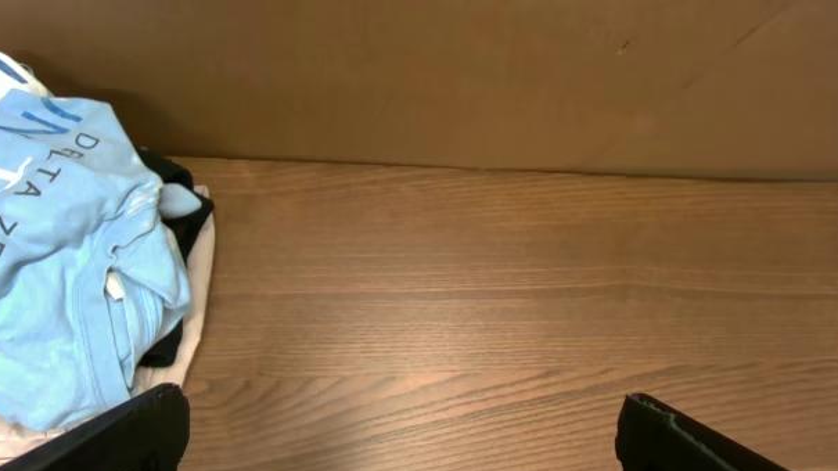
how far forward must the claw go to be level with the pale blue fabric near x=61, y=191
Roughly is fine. 21 centimeters
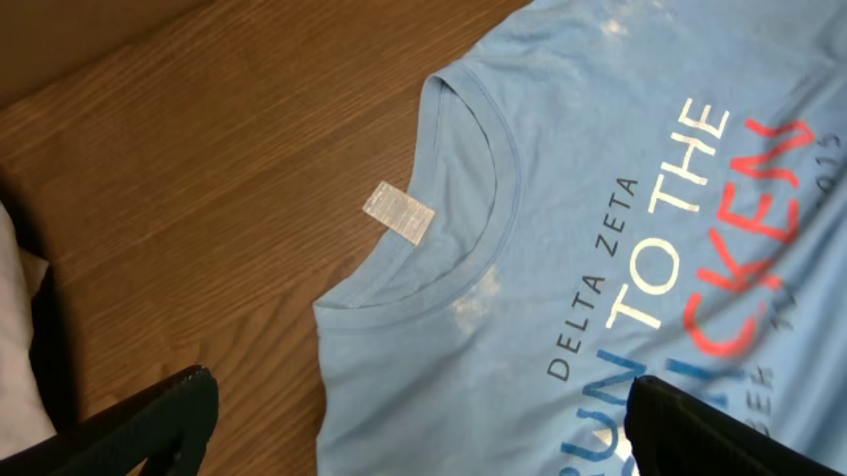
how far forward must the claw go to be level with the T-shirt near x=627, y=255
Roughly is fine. 19 centimeters
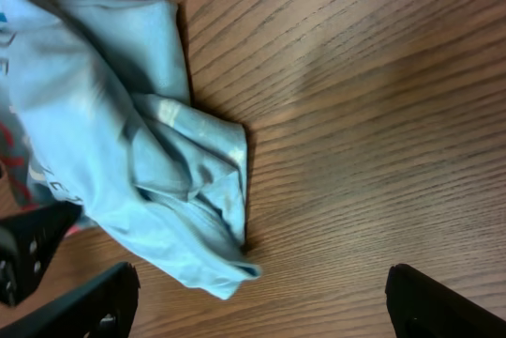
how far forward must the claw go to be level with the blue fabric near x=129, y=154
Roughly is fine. 10 centimeters
